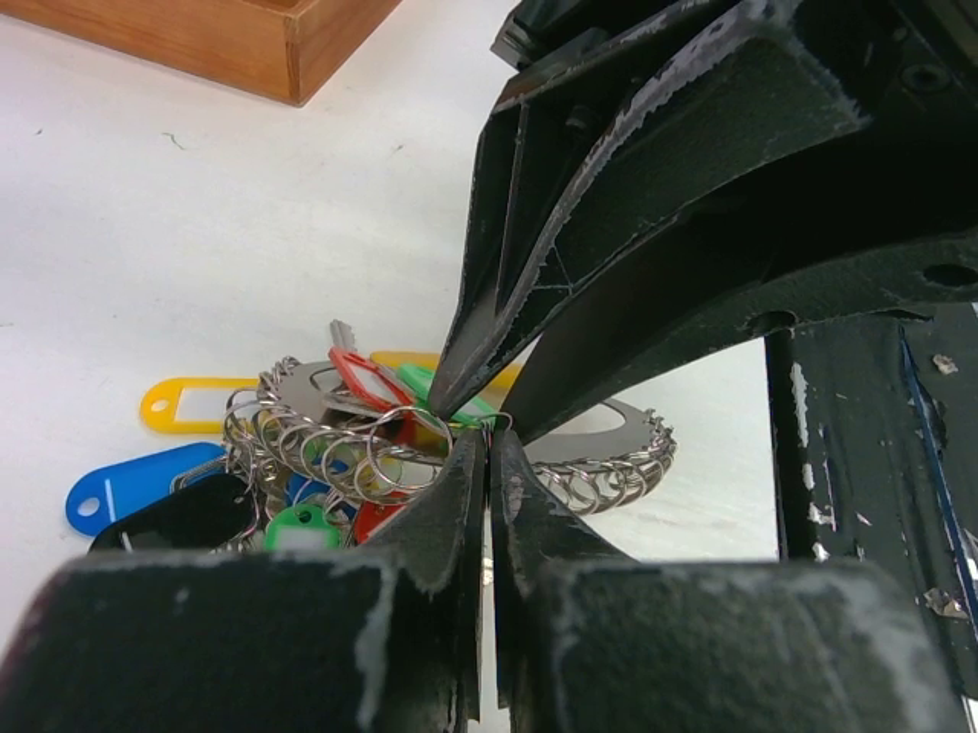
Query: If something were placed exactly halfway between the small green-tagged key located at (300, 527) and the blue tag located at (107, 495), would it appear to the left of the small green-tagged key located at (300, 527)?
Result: yes
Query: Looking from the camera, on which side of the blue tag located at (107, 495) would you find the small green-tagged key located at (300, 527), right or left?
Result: right
